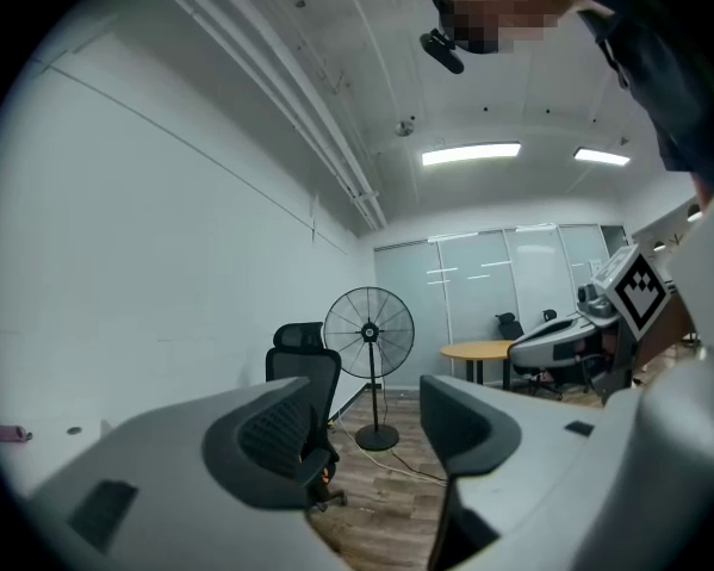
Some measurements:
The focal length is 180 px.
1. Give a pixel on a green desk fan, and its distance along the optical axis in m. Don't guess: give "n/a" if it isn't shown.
n/a
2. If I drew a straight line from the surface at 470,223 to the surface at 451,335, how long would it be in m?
1.8m
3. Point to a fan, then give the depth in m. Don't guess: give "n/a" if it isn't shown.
370,335, 1.5m
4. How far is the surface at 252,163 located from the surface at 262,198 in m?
0.3m
